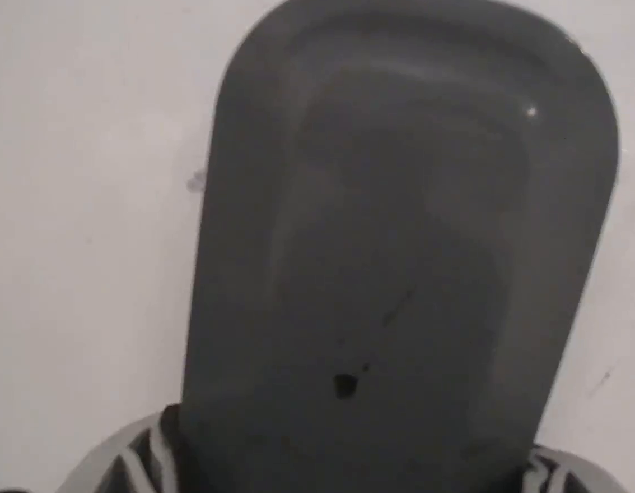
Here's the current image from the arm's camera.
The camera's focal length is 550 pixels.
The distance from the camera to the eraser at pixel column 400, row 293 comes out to 8.6 cm.
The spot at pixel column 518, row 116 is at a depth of 7.6 cm.
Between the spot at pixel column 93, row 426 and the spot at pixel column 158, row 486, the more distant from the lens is the spot at pixel column 93, row 426.
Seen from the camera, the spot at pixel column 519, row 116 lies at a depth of 7.6 cm.
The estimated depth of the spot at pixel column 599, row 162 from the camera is 7.8 cm.
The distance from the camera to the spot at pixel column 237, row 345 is 9.3 cm.
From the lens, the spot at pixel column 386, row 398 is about 9.0 cm away.
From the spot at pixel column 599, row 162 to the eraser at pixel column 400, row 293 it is 3.6 cm.
